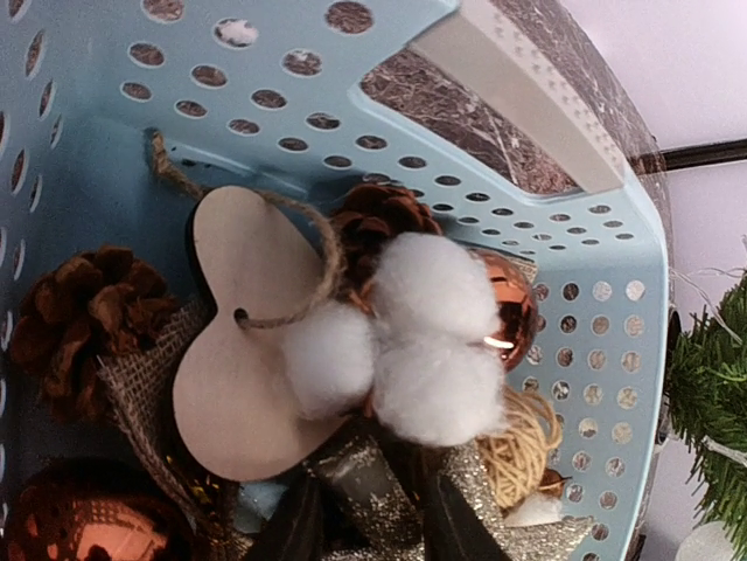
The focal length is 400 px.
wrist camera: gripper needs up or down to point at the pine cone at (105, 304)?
Up, in the camera frame.
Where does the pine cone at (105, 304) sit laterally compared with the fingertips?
For the pine cone at (105, 304): 52 millimetres left.
